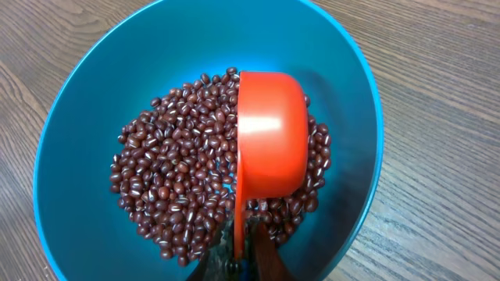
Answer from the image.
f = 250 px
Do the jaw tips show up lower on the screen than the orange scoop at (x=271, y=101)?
Yes.
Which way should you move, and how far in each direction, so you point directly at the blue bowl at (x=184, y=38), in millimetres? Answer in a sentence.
Shift it 42 mm to the left and 62 mm up.
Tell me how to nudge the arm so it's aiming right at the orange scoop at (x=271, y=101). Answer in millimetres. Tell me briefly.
Just 10 mm to the right and 42 mm up.
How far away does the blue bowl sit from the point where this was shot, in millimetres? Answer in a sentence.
The depth is 167 mm.
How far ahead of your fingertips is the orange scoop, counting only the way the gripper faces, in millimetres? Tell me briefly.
About 29 mm, forward only.
